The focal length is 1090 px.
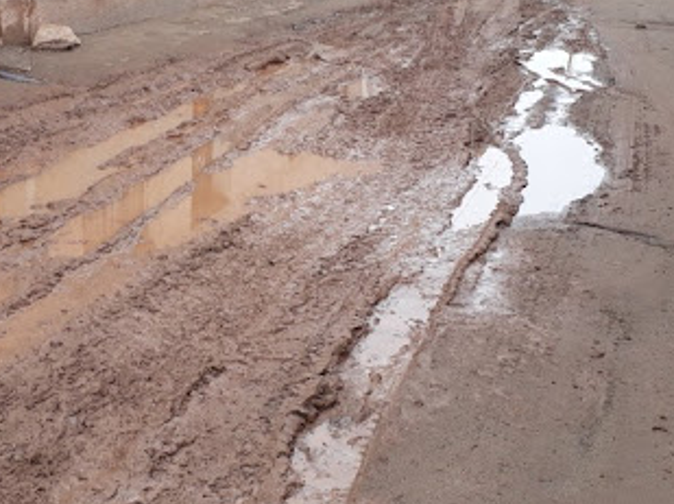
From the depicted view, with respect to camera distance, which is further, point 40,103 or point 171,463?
point 40,103

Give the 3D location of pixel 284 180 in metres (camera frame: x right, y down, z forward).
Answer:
(-0.33, -0.45, 6.82)

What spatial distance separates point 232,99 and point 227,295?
12.7 ft

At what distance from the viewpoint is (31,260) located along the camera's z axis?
206 inches

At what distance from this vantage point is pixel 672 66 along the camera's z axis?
37.9 ft

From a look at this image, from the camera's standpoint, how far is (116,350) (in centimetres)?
443

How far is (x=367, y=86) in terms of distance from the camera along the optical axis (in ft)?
31.3

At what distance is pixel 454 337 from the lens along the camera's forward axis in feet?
16.1

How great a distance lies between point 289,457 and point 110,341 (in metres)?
1.05

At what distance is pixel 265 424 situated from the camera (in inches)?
159

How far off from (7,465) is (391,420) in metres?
1.43

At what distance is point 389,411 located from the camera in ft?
13.9

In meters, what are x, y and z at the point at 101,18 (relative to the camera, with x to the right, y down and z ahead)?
(-2.43, -2.42, 11.02)

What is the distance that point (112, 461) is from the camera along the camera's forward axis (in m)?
3.66

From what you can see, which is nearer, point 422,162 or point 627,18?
point 422,162

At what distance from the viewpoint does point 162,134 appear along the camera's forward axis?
7.53 metres

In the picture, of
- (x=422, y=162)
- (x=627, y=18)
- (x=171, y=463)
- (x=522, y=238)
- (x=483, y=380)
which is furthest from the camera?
(x=627, y=18)

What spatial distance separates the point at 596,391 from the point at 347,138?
370 cm

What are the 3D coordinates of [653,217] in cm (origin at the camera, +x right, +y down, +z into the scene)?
(185, -21, 669)

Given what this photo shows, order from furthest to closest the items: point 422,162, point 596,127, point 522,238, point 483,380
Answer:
1. point 596,127
2. point 422,162
3. point 522,238
4. point 483,380

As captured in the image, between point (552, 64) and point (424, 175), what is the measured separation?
4610 mm

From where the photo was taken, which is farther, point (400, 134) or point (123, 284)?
point (400, 134)

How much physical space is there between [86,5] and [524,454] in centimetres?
811
